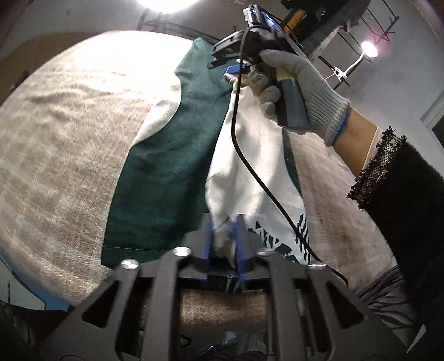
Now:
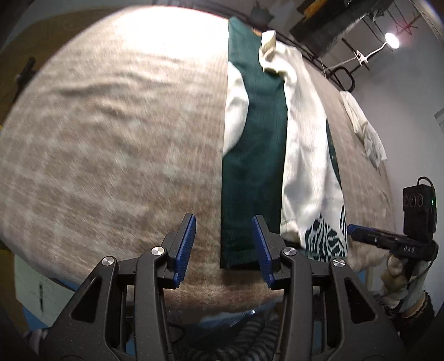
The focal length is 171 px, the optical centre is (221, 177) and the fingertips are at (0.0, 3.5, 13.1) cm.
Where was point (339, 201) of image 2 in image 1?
[296, 209]
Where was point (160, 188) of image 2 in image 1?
[69, 176]
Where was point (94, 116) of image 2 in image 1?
[45, 118]
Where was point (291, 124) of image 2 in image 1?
[228, 124]
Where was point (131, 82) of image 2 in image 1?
[79, 92]
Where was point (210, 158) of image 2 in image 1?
[120, 153]
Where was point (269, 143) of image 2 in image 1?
[194, 141]
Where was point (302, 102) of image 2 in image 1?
[255, 107]
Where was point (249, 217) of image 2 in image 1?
[144, 213]
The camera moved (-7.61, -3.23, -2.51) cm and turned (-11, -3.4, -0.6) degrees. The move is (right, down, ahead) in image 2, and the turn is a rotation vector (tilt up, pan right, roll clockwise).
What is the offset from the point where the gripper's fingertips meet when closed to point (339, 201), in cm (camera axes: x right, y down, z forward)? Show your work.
Match in image 1: (296, 209)
Lens distortion: too large to triangulate
Depth: about 21.1 cm
Right of the camera: about 17.7 cm
Down from the camera: about 3.6 cm
From the fingertips = (right, down, depth) - fingertips = (17.7, 3.6, 21.1) - (0.0, 3.5, 13.1) = (17.7, 0.1, 8.0) cm
Between the fingers? no
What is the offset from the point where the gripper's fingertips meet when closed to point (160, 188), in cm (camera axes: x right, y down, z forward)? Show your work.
Match in image 1: (69, 176)
Lens distortion: too large to triangulate
Depth: about 13.6 cm
Right of the camera: about -5.1 cm
Down from the camera: about 0.9 cm
From the fingertips = (right, down, depth) - fingertips = (-5.1, 0.9, 13.6) - (0.0, 3.5, 13.1) = (-5.1, -2.6, 0.5) cm
Between the fingers? no
